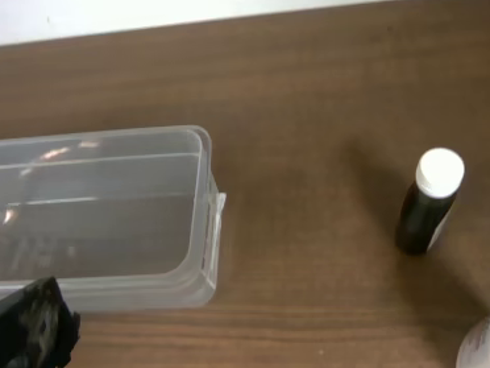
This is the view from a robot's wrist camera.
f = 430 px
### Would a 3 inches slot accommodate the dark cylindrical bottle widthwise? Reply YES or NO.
YES

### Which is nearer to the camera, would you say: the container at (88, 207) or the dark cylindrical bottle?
the dark cylindrical bottle

